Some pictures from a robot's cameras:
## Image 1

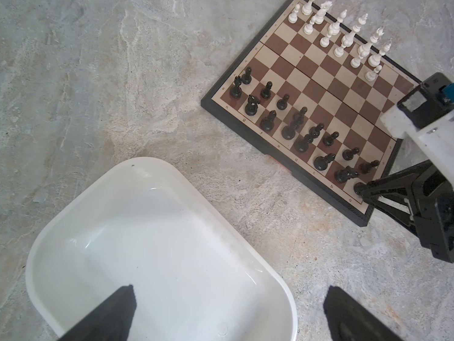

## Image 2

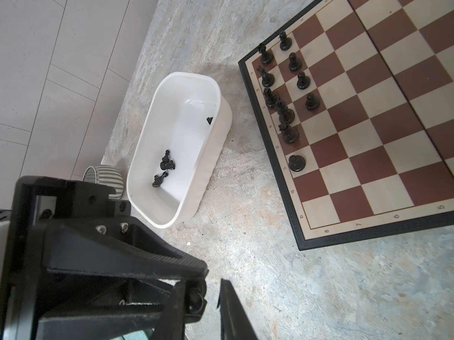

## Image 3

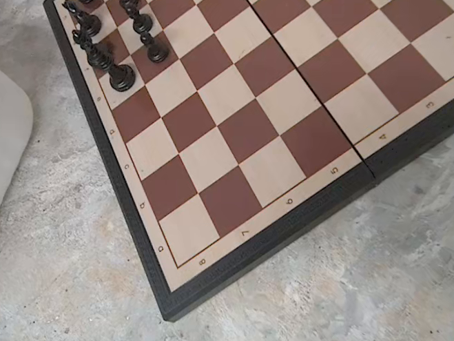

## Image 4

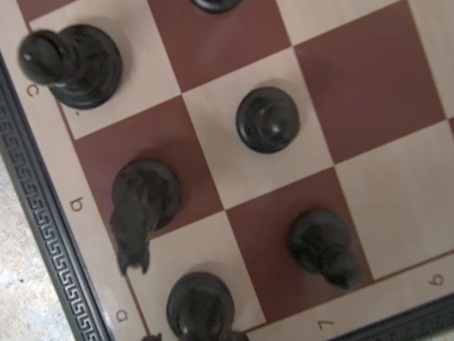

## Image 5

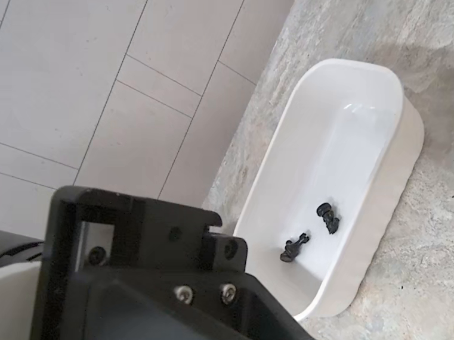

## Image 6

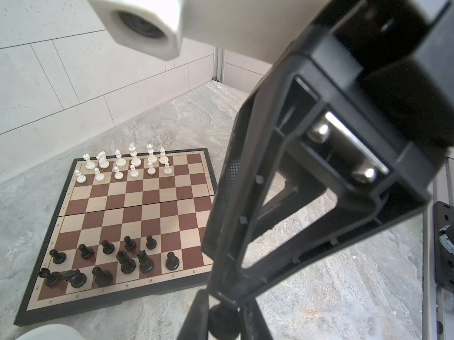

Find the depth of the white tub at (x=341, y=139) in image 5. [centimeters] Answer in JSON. {"result_cm": 46.6}
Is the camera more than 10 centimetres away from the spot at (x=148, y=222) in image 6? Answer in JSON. {"result": true}
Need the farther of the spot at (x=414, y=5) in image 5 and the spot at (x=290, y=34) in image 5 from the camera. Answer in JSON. {"result": "spot at (x=290, y=34) in image 5"}
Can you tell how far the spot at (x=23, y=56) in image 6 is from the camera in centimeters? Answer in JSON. {"result_cm": 37.8}
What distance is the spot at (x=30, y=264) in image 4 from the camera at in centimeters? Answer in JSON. {"result_cm": 12.4}
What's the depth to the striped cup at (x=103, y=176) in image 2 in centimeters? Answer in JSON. {"result_cm": 42.3}
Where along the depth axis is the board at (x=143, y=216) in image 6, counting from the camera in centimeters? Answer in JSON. {"result_cm": 35.1}
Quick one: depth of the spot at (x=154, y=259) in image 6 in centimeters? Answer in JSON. {"result_cm": 30.0}
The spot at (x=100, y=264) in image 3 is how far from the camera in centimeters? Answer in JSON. {"result_cm": 32.7}
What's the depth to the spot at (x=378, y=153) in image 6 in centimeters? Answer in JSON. {"result_cm": 6.5}
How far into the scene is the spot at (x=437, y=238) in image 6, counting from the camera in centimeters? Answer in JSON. {"result_cm": 37.8}
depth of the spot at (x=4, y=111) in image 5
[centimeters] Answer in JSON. {"result_cm": 63.6}
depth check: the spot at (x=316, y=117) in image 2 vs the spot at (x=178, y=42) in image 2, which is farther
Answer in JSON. {"result": "spot at (x=178, y=42) in image 2"}
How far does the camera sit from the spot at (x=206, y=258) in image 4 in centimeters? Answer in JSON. {"result_cm": 10.9}
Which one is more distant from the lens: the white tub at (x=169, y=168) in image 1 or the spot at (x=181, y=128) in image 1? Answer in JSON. {"result": "spot at (x=181, y=128) in image 1"}
